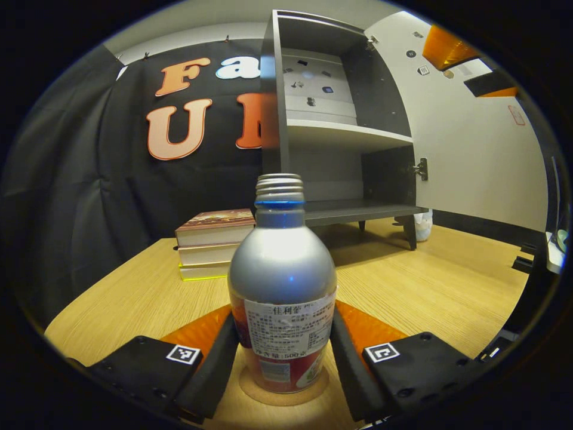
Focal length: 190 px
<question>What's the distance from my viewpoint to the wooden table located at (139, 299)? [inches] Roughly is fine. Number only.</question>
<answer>10</answer>
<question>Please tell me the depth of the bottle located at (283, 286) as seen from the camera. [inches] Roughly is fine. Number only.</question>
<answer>3</answer>
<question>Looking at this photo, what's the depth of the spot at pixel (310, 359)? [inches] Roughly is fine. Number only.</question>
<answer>4</answer>
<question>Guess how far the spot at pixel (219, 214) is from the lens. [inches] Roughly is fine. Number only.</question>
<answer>22</answer>
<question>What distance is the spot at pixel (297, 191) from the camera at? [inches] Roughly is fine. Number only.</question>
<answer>4</answer>
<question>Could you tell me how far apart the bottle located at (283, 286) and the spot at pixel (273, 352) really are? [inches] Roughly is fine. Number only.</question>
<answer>2</answer>
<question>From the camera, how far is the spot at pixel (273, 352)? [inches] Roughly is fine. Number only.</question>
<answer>3</answer>
